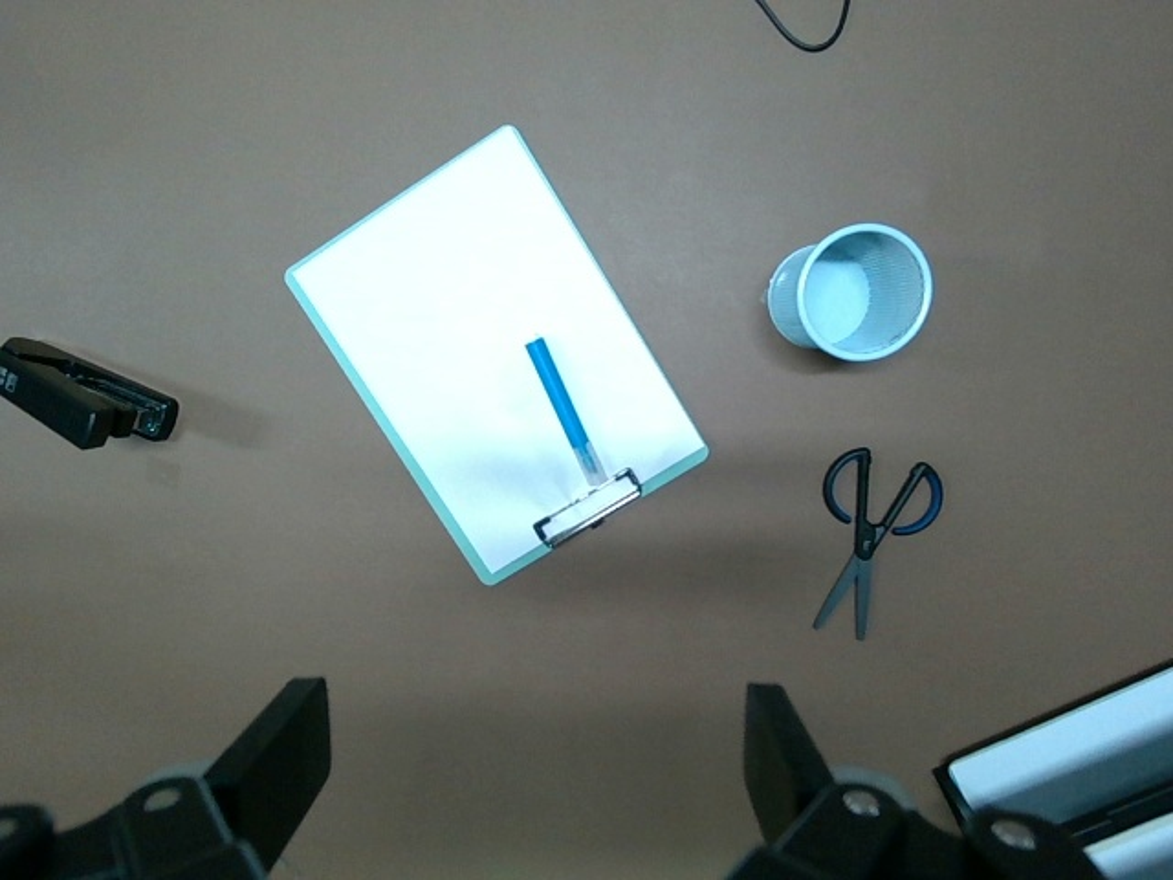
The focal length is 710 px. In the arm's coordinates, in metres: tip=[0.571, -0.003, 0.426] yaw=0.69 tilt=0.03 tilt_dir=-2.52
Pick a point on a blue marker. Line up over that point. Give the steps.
Blue marker: pixel (592, 468)
Where the gripper would land: (590, 457)
Error right in the picture ≈ 0.002 m
Error up in the picture ≈ -0.009 m
Picture right, in the arm's axes = (cos(yaw), sin(yaw)) = (cos(0.69), sin(0.69)) = (0.771, 0.637)
Picture up, in the arm's axes = (-sin(yaw), cos(yaw)) = (-0.637, 0.771)
Move = error right × picture right + error up × picture up = 0.002 × (0.771, 0.637) + (-0.009) × (-0.637, 0.771) = (0.007, -0.006) m
New position = tip + move = (0.571, -0.003) + (0.007, -0.006) = (0.578, -0.009) m
Length of the move = √(0.007² + (-0.006)²) = 0.009 m
Already lined up (within 0.02 m)? 0.009 < 0.02, so yes
